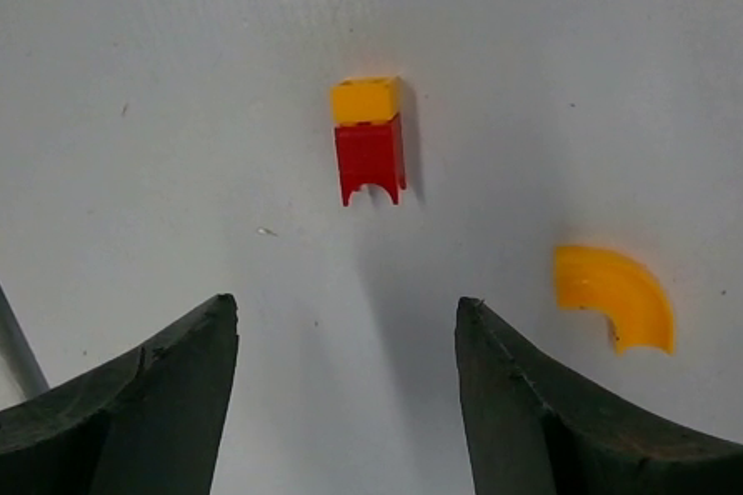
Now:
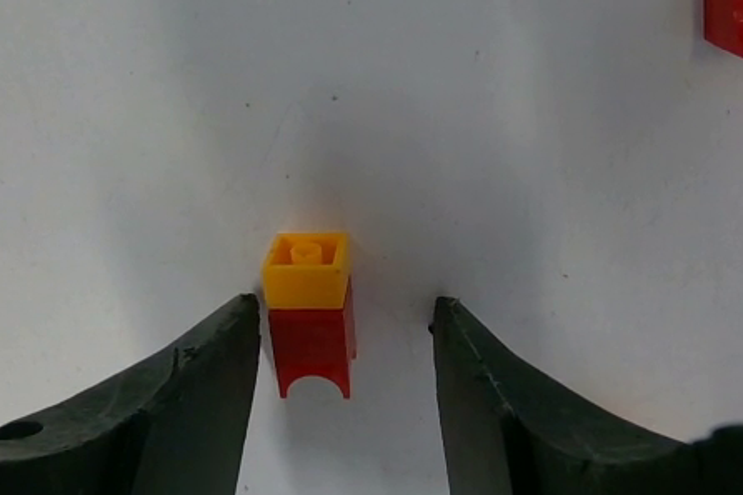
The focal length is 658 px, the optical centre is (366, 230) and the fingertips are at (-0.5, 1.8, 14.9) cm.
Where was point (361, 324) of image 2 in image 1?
[408, 150]
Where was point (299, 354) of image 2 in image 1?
[357, 165]
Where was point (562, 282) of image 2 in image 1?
[569, 110]
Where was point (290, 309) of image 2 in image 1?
[350, 124]
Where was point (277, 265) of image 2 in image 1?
[340, 88]
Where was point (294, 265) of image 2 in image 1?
[352, 87]
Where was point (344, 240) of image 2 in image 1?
[393, 74]
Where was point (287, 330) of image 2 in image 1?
[347, 146]
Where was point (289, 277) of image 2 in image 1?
[348, 93]
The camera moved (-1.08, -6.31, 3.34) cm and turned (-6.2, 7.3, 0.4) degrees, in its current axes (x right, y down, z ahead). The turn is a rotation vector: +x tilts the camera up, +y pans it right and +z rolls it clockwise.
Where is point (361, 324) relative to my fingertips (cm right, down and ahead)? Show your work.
Same point in image 1: (408, 150)
Lens distortion: small
With the camera's turn undone = (408, 150) rotated by (6.2, -7.3, -0.4) degrees = (323, 76)
Parallax in y = 76 − 324 = -248 px
Pixels from centre = 76 − 230 = -154 px
Depth = (focal length × move down − pixels from centre × move ahead) ÷ parallax = (658 × (-6.31) − (-154) × 3.34) ÷ (-248) = (-4151.98 − (-514.36)) ÷ (-248) = -3637.62 ÷ (-248) = 14.7 cm
Right of the camera = (x − centre x) × depth ÷ focal length = (361 − 366) × 14.7 ÷ 658 = -0.1 cm
Down from the camera = (y − centre y) × depth ÷ focal length = (324 − 230) × 14.7 ÷ 658 = 2.1 cm
From the fingertips = (right, down, depth) − fingertips = (-0.1, 2.1, 14.7) − (-0.5, 1.8, 14.9) = (0.4, 0.3, -0.2) cm
Between the fingers? yes
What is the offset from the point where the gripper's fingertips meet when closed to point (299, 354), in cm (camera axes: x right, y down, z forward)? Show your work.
Same point in image 1: (357, 165)
Lens distortion: small
With the camera's turn undone = (357, 165) rotated by (6.2, -7.3, -0.4) degrees = (271, 91)
Parallax in y = 91 − 354 = -263 px
Pixels from centre = 91 − 230 = -139 px
Depth = (focal length × move down − pixels from centre × move ahead) ÷ parallax = (658 × (-6.31) − (-139) × 3.34) ÷ (-263) = (-4151.98 − (-464.26)) ÷ (-263) = -3687.72 ÷ (-263) = 14.0 cm
Right of the camera = (x − centre x) × depth ÷ focal length = (299 − 366) × 14.0 ÷ 658 = -1.4 cm
Down from the camera = (y − centre y) × depth ÷ focal length = (354 − 230) × 14.0 ÷ 658 = 2.6 cm
From the fingertips = (right, down, depth) − fingertips = (-1.4, 2.6, 14.0) − (-0.5, 1.8, 14.9) = (-0.9, 0.8, -0.9) cm
Between the fingers? yes
